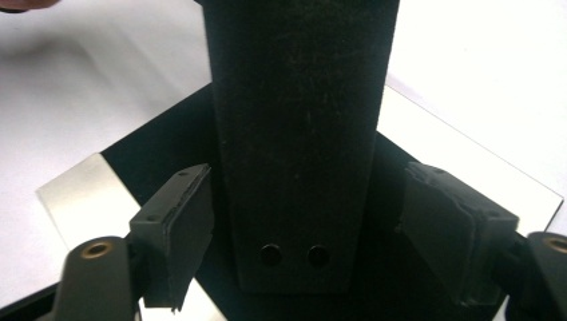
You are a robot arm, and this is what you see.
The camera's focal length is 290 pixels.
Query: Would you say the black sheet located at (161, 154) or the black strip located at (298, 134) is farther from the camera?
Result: black sheet
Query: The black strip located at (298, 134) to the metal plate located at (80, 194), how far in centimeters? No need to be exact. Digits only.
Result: 11
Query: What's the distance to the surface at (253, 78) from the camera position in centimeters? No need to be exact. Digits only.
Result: 7
